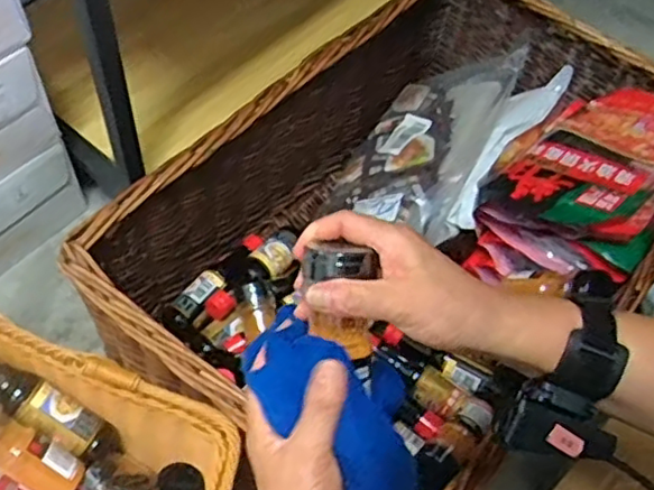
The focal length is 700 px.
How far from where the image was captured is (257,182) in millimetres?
918

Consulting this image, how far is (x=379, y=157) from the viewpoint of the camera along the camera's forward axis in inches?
38.74

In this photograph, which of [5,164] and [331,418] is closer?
[331,418]

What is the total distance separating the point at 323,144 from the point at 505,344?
2.116 ft

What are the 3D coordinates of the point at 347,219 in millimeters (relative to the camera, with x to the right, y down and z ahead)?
(12, -16, 445)

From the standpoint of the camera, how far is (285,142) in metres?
0.924

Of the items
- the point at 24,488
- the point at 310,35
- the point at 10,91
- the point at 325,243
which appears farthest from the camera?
the point at 310,35

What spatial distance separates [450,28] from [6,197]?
661 mm

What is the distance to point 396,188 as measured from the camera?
92.0 centimetres

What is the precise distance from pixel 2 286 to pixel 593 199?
74.9 centimetres

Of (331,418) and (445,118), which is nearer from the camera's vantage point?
(331,418)

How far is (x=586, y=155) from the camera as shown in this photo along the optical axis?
0.857m

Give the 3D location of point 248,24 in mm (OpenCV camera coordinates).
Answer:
(-147, -409, 1315)

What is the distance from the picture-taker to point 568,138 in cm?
88.6

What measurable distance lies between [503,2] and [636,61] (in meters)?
0.200

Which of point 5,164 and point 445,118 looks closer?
point 5,164

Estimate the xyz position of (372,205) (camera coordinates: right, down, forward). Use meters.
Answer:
(0.058, -0.050, 0.906)

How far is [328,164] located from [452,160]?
0.187 m

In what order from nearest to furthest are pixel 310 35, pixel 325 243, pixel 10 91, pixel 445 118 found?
pixel 325 243 < pixel 10 91 < pixel 445 118 < pixel 310 35

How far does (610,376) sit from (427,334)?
111 mm

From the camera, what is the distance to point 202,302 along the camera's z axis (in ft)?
2.861

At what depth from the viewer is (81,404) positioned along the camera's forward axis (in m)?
0.682

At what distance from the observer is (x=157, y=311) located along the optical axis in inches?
33.80
